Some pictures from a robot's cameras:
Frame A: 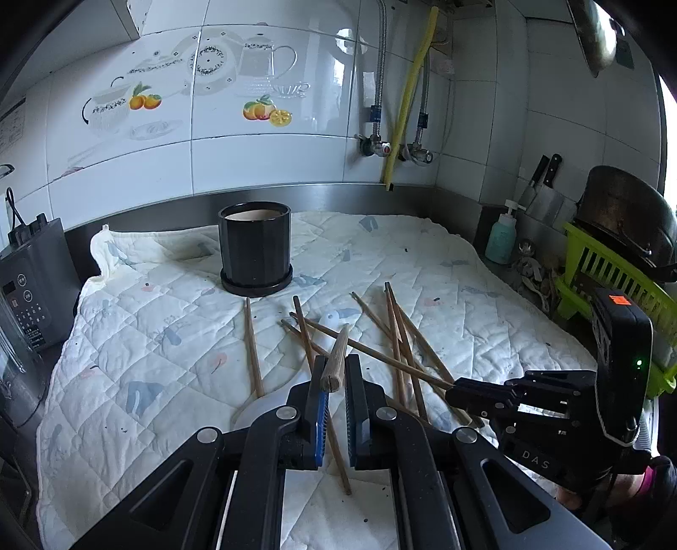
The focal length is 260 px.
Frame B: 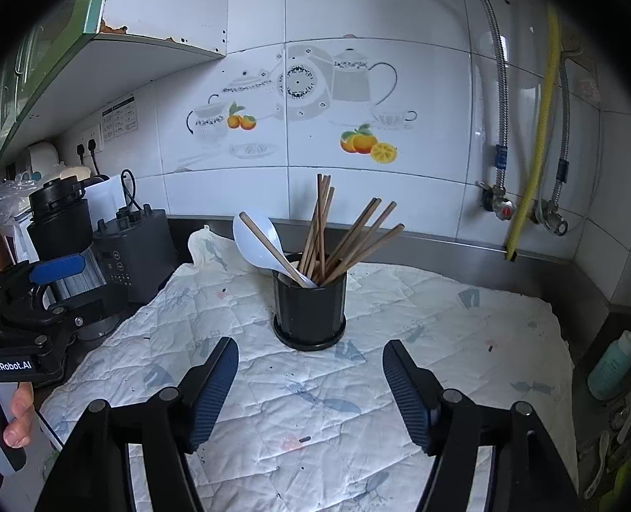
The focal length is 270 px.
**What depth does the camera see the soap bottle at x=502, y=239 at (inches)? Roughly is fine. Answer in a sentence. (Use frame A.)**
I'd say 21 in.

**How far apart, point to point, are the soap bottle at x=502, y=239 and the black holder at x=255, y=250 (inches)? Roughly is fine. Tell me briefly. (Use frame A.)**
approx 21 in

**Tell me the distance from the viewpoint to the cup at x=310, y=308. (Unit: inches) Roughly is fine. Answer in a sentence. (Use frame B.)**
That's 13 in.

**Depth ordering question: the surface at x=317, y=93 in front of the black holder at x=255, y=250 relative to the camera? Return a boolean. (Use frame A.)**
False

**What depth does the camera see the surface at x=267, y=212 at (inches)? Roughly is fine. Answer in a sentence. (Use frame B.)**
I'd estimate 21 in.

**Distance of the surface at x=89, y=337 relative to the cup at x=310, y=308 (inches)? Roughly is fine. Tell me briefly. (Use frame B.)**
About 17 in, straight-line.

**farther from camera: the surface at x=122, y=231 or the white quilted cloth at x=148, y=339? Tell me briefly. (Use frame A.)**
the surface at x=122, y=231

